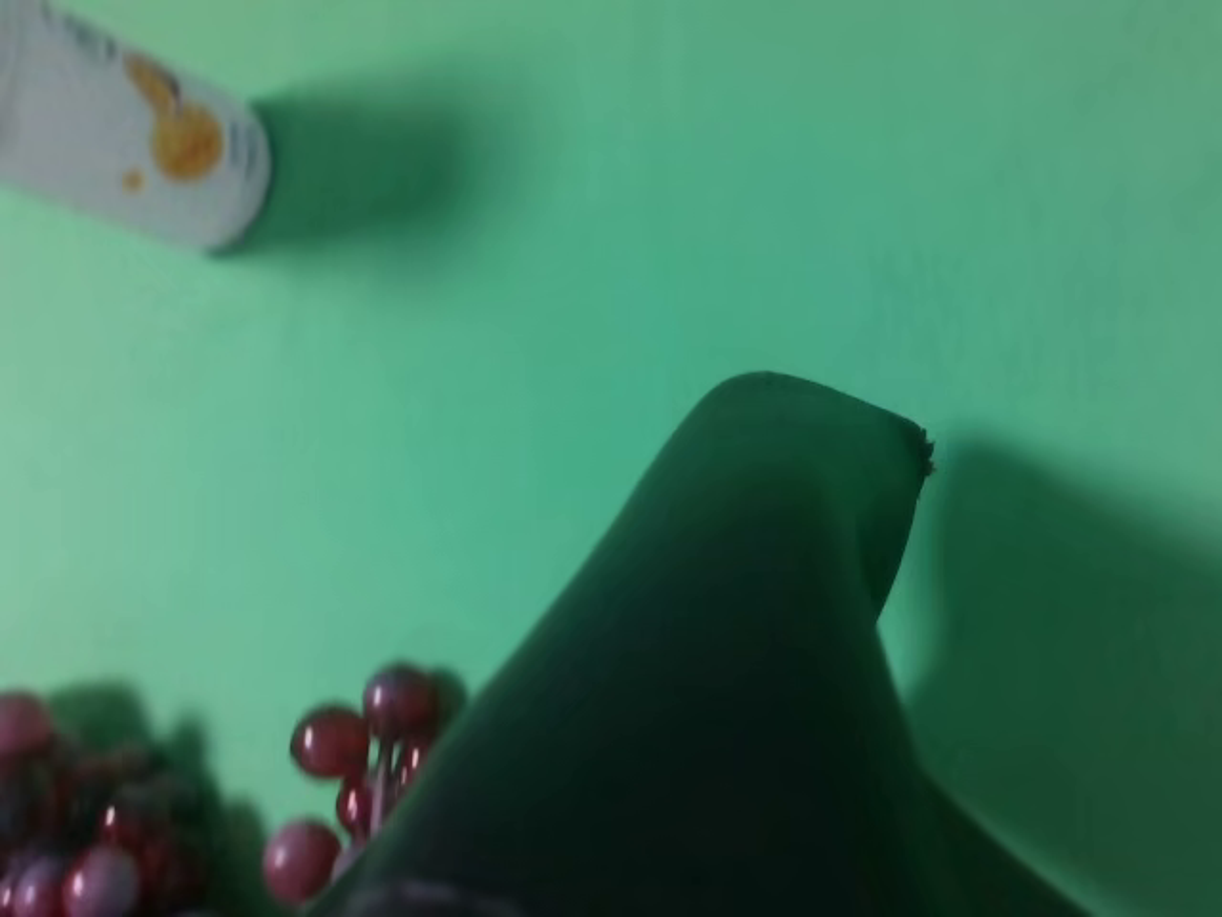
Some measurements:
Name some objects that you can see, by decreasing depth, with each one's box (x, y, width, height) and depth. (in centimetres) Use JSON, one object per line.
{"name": "red grape bunch", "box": [0, 692, 208, 225], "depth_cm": 30.5}
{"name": "white bottle", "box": [0, 0, 271, 250], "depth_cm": 30.4}
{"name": "red grape bunch", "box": [263, 663, 180, 243], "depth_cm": 27.6}

